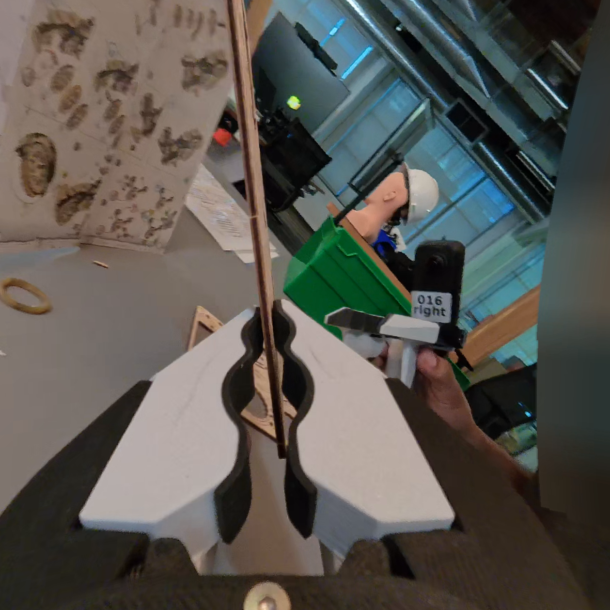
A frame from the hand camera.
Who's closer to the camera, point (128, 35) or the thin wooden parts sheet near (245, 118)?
The thin wooden parts sheet near (245, 118).

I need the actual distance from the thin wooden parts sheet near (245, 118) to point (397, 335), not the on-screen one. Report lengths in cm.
20.1 centimetres.

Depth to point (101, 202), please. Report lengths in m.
0.236 metres.

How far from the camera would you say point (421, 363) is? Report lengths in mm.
329 millimetres.

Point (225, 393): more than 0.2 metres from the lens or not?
No.

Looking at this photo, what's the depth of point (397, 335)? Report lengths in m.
0.279 metres.

